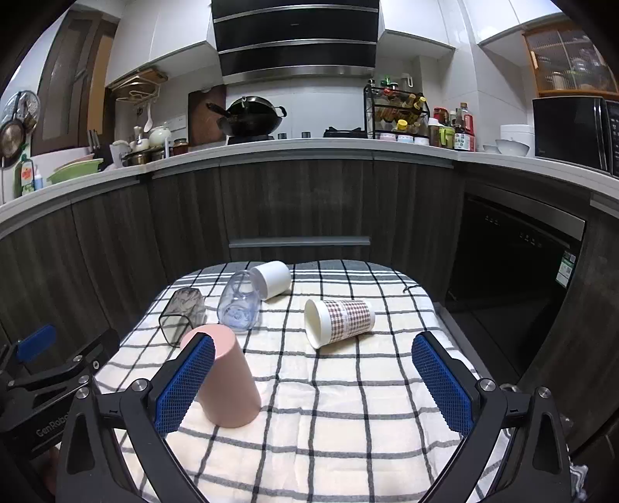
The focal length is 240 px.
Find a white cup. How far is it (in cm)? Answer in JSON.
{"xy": [269, 278], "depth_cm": 43.9}
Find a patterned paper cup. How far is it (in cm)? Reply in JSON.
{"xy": [329, 320], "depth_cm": 31.7}
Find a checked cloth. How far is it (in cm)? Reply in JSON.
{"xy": [349, 423], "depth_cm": 22.4}
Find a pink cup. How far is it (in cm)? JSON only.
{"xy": [228, 397], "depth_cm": 19.9}
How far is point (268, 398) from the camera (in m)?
0.257
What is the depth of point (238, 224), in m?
0.936
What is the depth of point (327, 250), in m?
0.972
